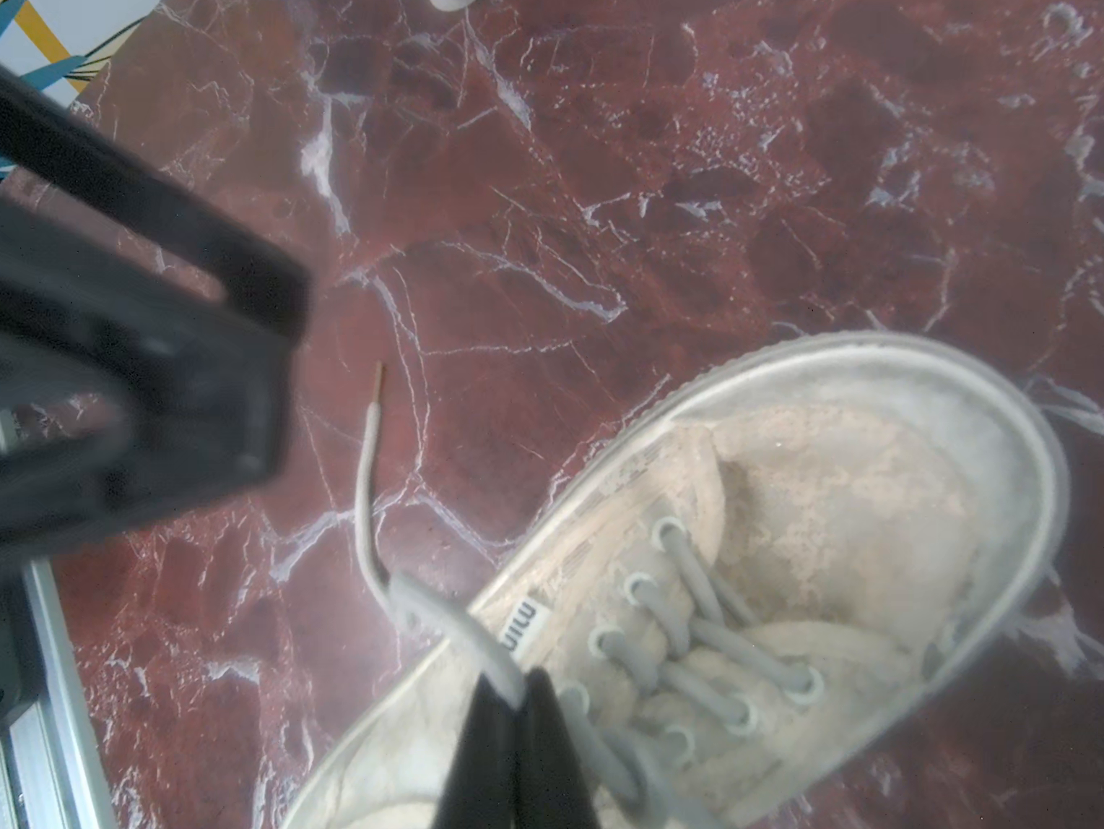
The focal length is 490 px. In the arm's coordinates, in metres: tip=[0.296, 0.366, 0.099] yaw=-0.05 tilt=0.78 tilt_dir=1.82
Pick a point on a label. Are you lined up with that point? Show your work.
Label: pixel (528, 626)
Going straight down, the gripper lands at: (542, 665)
Offset right in the image ≈ -0.004 m
Offset up in the image ≈ 0.008 m
Image right, in the arm's axes = (cos(yaw), sin(yaw)) = (cos(-0.05), sin(-0.05)) = (0.999, -0.050)
Image up, in the arm's axes = (-sin(yaw), cos(yaw)) = (0.050, 0.999)
Move = offset right × image right + offset up × image up = -0.004 × (0.999, -0.050) + 0.008 × (0.050, 0.999) = (-0.004, 0.008) m
New position = tip + move = (0.296, 0.366) + (-0.004, 0.008) = (0.292, 0.374) m
Distance to move = √((-0.004)² + 0.008²) = 0.009 m
Lined up (within 0.02 m)? 0.009 < 0.02, so yes
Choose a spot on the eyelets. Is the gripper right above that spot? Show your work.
Eyelets: pixel (640, 587)
Going straight down, the gripper lands at: (542, 665)
Offset right in the image ≈ 0.025 m
Offset up in the image ≈ 0.017 m
Image right, in the arm's axes = (cos(yaw), sin(yaw)) = (cos(-0.05), sin(-0.05)) = (0.999, -0.050)
Image up, in the arm's axes = (-sin(yaw), cos(yaw)) = (0.050, 0.999)
Move = offset right × image right + offset up × image up = 0.025 × (0.999, -0.050) + 0.017 × (0.050, 0.999) = (0.026, 0.016) m
New position = tip + move = (0.296, 0.366) + (0.026, 0.016) = (0.322, 0.382) m
Distance to move = √(0.026² + 0.016²) = 0.031 m
Lined up (within 0.02 m)? 0.031 ≥ 0.02, so no
